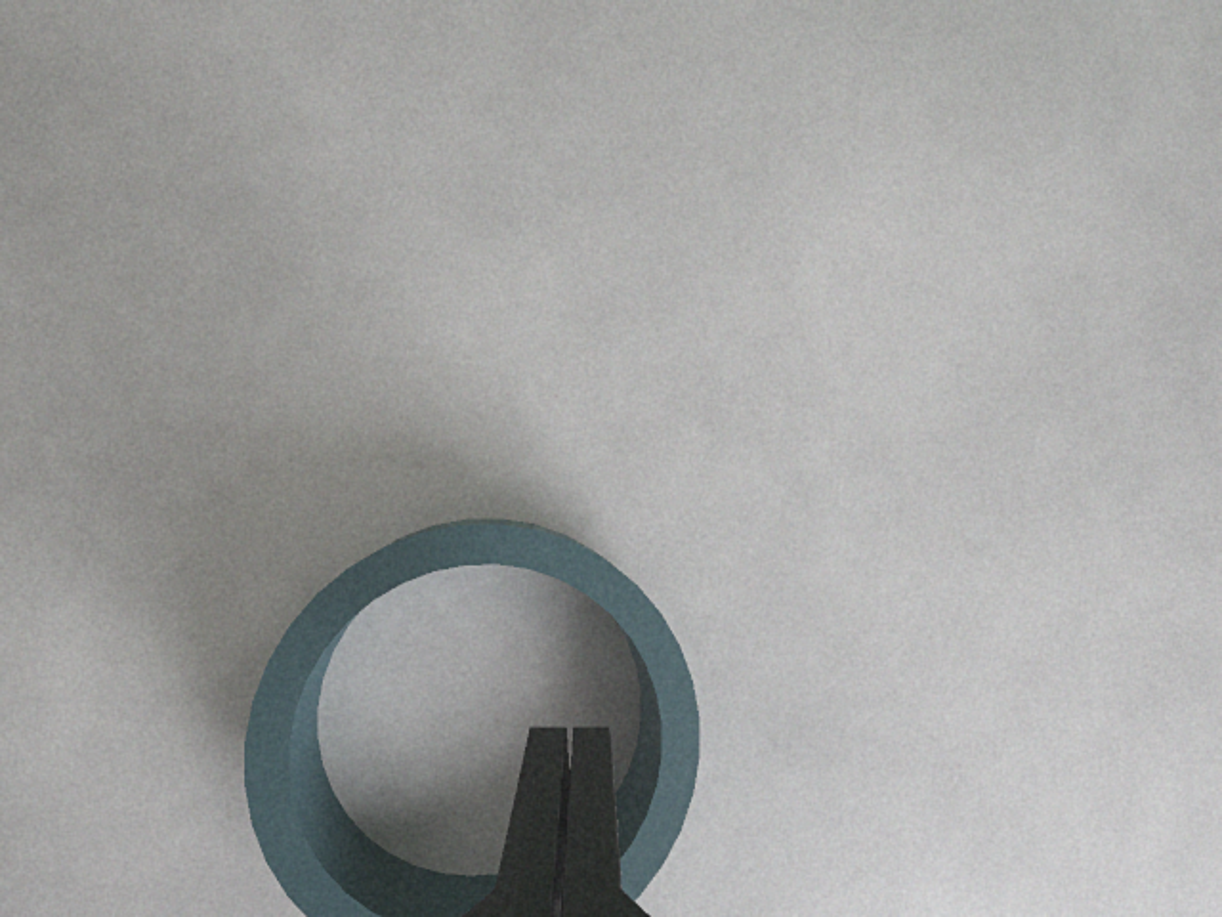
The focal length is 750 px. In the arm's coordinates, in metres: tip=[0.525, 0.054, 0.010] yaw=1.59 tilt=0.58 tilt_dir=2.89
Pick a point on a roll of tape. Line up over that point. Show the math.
Roll of tape: at (306, 797)
Where the gripper would land: (552, 685)
Offset right in the image ≈ -0.052 m
Offset up in the image ≈ -0.016 m
Image right, in the arm's axes = (cos(yaw), sin(yaw)) = (cos(1.59), sin(1.59)) = (-0.019, 1.000)
Image up, in the arm's axes = (-sin(yaw), cos(yaw)) = (-1.000, -0.019)
Move = offset right * image right + offset up * image up = -0.052 * (-0.019, 1.000) + (-0.016) * (-1.000, -0.019) = (0.017, -0.052) m
Goal = tip + move = (0.525, 0.054) + (0.017, -0.052) = (0.542, 0.002) m
Length of the move = sqrt(0.017^2 + (-0.052)^2) = 0.055 m
Lined up before the move (within 0.02 m)? 0.055 >= 0.02, so no
